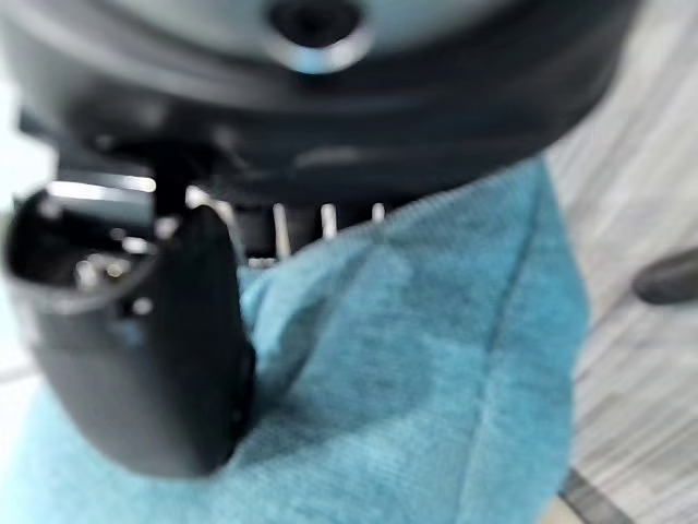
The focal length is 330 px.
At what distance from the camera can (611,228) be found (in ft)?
1.958

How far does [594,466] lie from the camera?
0.676m

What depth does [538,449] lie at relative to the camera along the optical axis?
0.318 ft

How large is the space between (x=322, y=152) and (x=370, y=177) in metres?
0.013

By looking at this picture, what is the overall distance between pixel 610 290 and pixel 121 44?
0.766 m

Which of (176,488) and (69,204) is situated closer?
(69,204)

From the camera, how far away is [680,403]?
1.788 feet

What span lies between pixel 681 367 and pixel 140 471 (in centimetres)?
76.8

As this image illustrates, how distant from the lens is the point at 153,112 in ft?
0.174

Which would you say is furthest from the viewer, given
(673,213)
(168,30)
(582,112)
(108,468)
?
(673,213)

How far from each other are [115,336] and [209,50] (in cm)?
4.7

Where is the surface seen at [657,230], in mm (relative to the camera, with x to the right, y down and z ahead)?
(517, -71, 548)

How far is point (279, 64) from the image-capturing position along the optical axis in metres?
0.053

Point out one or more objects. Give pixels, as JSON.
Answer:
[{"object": "cushion", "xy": [436, 370]}]

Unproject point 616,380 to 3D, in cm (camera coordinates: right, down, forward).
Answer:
(50.1, 20.0, 61.3)

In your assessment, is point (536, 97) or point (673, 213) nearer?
point (536, 97)

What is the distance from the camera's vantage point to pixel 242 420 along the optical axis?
76 millimetres

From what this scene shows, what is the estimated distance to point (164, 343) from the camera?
0.191 ft
